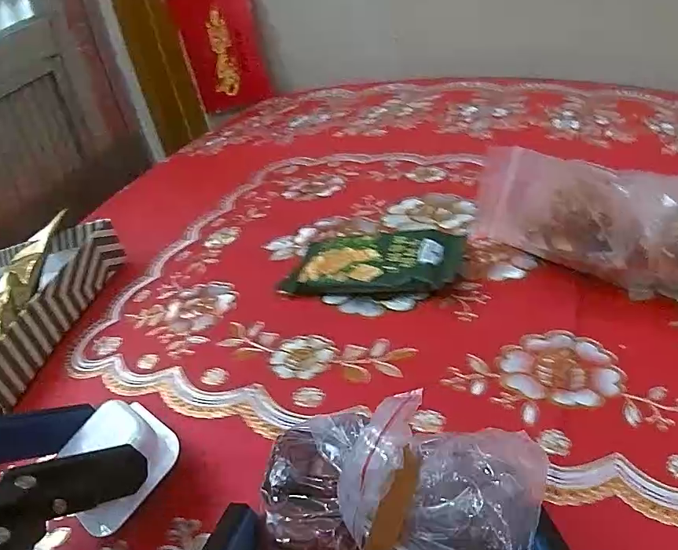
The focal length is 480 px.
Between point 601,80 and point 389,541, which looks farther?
point 601,80

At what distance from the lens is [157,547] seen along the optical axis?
149mm

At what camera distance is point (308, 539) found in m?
0.100

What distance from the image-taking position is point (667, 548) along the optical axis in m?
0.105

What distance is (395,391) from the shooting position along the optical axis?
0.187m

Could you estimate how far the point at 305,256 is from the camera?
283 millimetres

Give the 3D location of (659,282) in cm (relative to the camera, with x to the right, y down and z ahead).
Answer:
(14.5, -0.4, 18.7)

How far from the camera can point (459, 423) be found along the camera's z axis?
6.55 inches

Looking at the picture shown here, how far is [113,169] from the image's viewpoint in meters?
0.765

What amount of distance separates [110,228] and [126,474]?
0.803ft

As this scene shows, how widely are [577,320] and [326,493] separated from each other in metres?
0.145

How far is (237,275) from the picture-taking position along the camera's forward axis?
29.2 centimetres

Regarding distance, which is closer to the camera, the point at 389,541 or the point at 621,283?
the point at 389,541

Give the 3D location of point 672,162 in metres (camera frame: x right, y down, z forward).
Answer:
(0.259, -0.106, 0.317)

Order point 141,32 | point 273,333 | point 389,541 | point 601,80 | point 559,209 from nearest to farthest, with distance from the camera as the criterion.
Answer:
1. point 389,541
2. point 559,209
3. point 273,333
4. point 601,80
5. point 141,32

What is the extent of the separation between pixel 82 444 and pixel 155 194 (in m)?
0.370

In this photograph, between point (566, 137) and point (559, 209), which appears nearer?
point (559, 209)

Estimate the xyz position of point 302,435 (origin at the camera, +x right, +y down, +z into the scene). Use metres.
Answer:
(-0.010, 0.042, 0.123)

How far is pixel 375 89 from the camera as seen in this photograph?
63.9cm

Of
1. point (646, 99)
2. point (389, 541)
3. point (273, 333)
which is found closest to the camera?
point (389, 541)

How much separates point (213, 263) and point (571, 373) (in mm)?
229

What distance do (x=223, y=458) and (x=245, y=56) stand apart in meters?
0.721

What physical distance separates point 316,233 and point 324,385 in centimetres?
13.4
